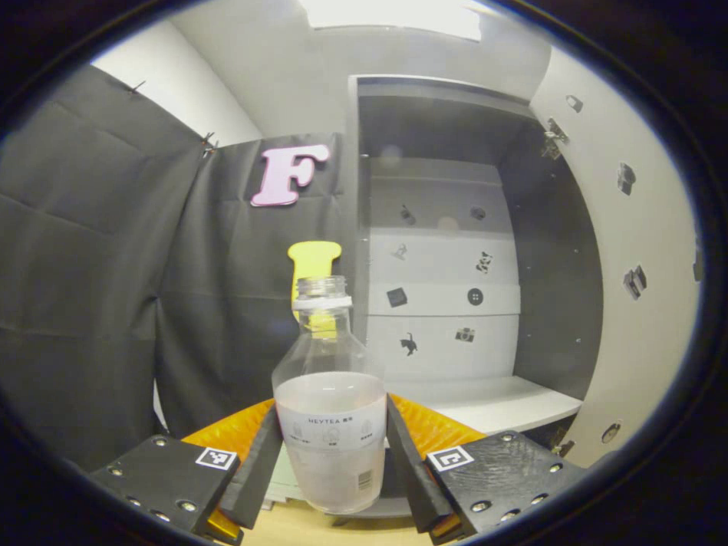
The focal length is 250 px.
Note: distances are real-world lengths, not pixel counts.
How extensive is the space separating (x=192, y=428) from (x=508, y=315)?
59.5 centimetres

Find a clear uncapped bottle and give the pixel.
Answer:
(330, 411)

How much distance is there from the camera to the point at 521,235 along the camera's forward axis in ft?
0.82

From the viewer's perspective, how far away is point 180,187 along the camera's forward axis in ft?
1.36

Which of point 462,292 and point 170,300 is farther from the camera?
point 170,300

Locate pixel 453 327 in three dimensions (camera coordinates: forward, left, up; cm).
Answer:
(24.4, -9.7, -6.4)

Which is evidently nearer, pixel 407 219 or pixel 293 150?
pixel 407 219

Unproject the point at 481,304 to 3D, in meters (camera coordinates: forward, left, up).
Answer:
(0.248, -0.131, -0.039)

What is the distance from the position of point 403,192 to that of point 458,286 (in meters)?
0.14

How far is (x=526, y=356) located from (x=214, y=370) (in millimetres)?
468

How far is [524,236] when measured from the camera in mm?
244

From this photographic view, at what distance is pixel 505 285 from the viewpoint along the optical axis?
9.90 inches

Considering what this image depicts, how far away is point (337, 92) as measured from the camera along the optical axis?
3.370ft

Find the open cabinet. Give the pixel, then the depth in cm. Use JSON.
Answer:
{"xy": [449, 251], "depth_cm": 26.6}

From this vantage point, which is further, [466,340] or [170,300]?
[170,300]

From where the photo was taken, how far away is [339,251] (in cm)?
38.3

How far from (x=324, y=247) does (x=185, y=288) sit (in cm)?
27.9

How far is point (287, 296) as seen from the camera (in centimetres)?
37.0

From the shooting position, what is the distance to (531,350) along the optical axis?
0.21 metres
